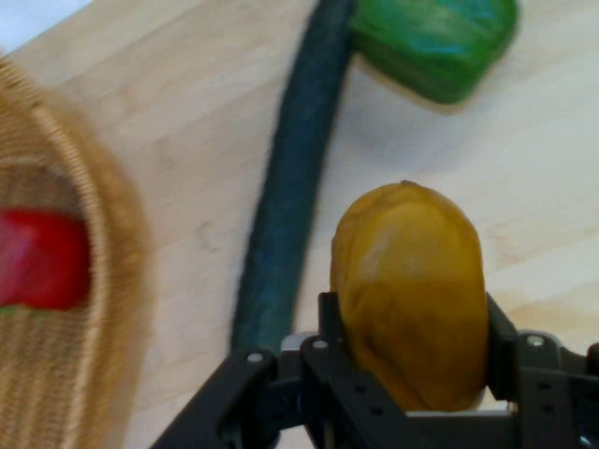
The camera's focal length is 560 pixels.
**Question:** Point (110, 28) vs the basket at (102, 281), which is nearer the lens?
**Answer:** It's the basket at (102, 281).

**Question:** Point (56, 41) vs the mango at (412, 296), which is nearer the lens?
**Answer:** The mango at (412, 296), I think.

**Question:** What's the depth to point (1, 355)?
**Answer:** Its depth is about 41.3 cm.

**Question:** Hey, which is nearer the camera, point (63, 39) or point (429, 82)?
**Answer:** Point (429, 82) is nearer.

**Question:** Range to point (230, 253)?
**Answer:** I'd estimate 37.5 cm.

